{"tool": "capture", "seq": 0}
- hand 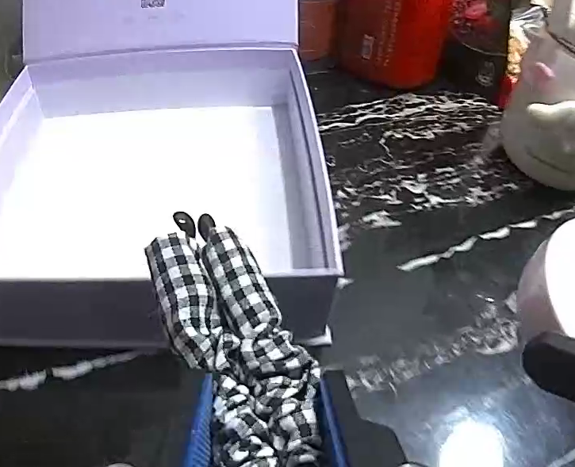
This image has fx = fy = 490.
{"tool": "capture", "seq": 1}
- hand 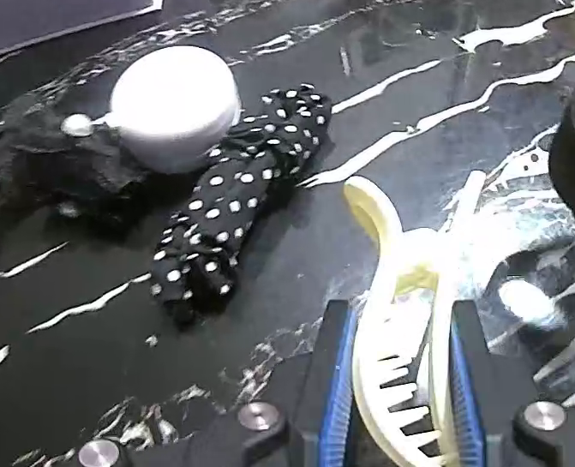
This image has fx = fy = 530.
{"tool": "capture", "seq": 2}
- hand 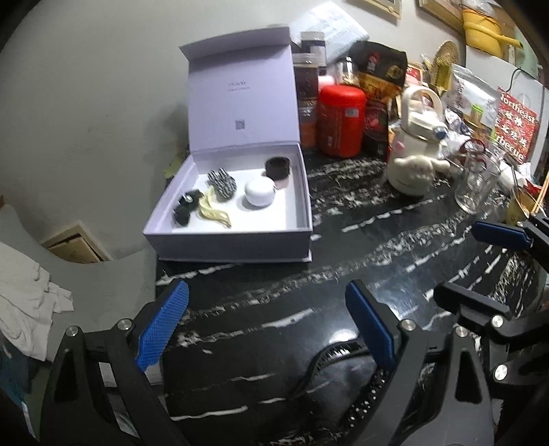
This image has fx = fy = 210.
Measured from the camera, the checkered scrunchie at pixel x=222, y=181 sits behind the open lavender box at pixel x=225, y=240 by 131 mm.
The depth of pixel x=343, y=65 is 370 mm.
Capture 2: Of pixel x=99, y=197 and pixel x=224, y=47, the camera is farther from pixel x=99, y=197.
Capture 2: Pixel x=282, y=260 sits 269 mm from the camera.
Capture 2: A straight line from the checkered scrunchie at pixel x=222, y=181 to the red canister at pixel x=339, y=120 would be 261 mm long.
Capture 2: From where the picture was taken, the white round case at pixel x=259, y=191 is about 322 mm away.
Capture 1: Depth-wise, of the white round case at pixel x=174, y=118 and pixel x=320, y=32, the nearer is the white round case at pixel x=174, y=118.
